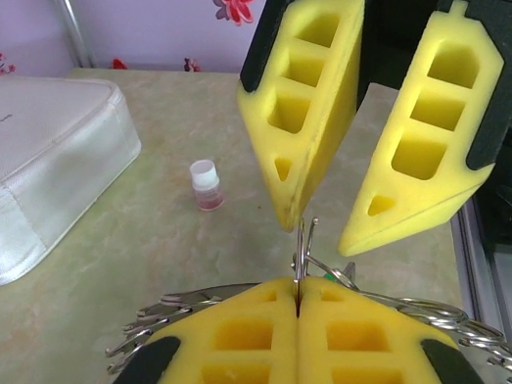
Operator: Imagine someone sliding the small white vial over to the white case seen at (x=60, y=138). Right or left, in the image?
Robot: Left.
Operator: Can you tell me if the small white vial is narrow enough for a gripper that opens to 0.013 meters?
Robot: No.
